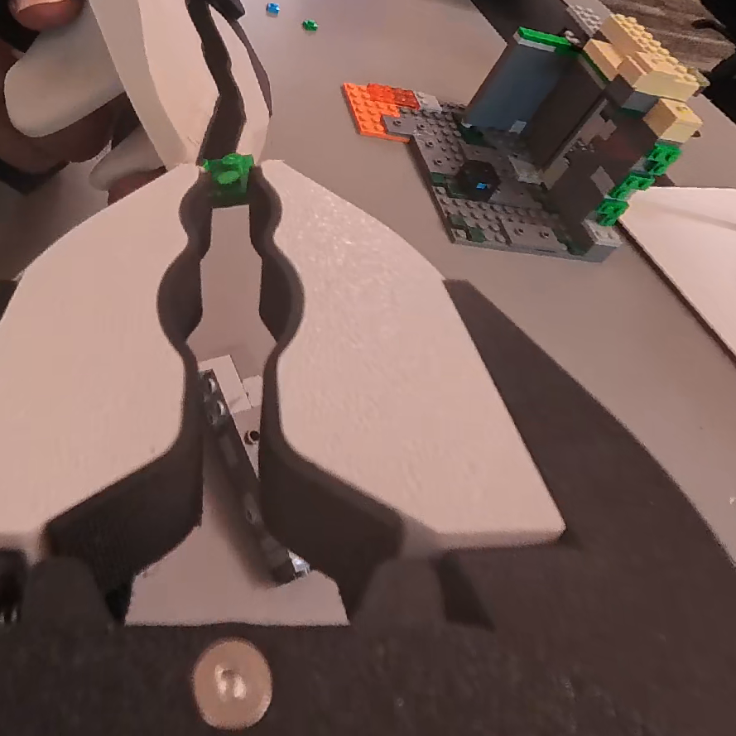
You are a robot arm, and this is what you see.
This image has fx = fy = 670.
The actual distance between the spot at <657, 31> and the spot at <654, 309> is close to 331.7 centimetres.
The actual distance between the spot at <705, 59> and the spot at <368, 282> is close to 353.6 centimetres.
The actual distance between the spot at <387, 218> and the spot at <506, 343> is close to 26.2 centimetres.
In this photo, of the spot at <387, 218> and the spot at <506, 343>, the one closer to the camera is the spot at <506, 343>.
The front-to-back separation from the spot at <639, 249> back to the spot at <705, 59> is 259.8 centimetres.
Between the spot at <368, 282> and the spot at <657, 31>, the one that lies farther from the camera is the spot at <657, 31>.
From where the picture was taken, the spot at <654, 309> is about 39.3 centimetres away.
